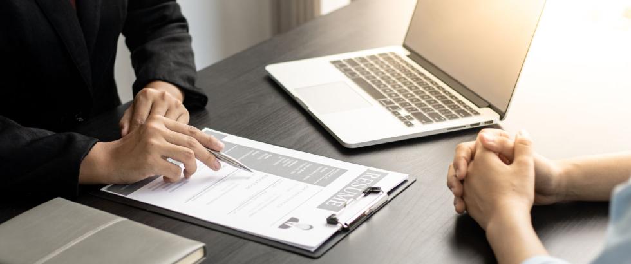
Question: distance camera the keyboard key @ [369, 88]
a: 1.51 m
b: 0.89 m
Answer: a

Question: How long is it, the resume document @ [266, 192]?
a: 0.35 m
b: 0.16 m
Answer: a

Question: What's the distance between the keyboard key @ [369, 88] and the resume document @ [266, 192]?
a: 0.20 m
b: 0.08 m
c: 0.12 m
d: 0.33 m
Answer: d

Question: From where the camera stands, is the laptop keyboard @ [404, 89] or the silver pen @ [229, 160] closer?
a: the silver pen
b: the laptop keyboard
Answer: a

